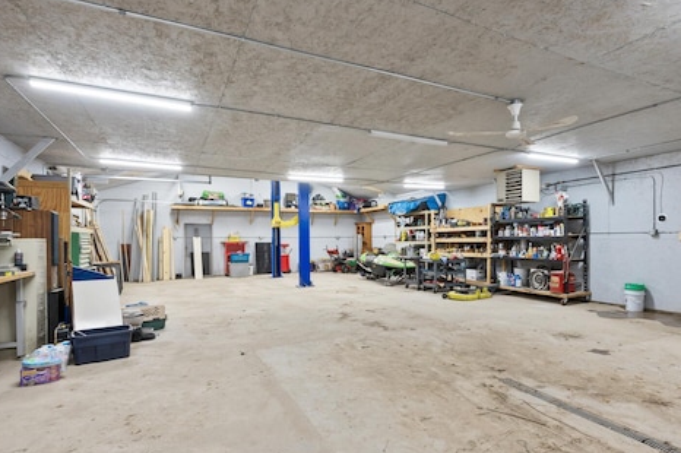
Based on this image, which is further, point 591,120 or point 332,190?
point 332,190

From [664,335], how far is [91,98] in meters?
7.05

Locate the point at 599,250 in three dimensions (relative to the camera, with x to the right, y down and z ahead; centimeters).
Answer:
(496, 47, 666)

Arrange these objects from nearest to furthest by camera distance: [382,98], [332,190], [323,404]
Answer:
1. [323,404]
2. [382,98]
3. [332,190]

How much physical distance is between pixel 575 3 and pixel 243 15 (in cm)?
211

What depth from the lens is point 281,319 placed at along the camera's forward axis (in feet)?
18.5

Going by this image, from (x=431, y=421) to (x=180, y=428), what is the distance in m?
1.59

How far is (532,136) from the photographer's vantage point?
519cm

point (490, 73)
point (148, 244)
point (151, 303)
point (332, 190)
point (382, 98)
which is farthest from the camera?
point (332, 190)

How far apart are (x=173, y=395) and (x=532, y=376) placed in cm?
292

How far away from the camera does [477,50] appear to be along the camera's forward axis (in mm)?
2914

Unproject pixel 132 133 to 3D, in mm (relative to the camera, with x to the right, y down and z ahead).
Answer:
(-2801, -1233, 5572)

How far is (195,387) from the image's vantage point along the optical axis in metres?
3.04

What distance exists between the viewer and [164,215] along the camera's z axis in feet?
41.3

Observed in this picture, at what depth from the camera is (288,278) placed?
11907 mm

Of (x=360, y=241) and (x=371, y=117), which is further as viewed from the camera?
(x=360, y=241)

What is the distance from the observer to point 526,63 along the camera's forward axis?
122 inches

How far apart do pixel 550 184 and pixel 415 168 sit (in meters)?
2.97

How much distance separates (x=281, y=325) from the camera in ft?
17.2

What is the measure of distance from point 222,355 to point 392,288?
5.83 meters

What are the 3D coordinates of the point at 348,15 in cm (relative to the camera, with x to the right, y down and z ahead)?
(7, -137, 259)

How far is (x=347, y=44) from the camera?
295 cm

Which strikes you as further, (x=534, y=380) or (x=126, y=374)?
(x=126, y=374)
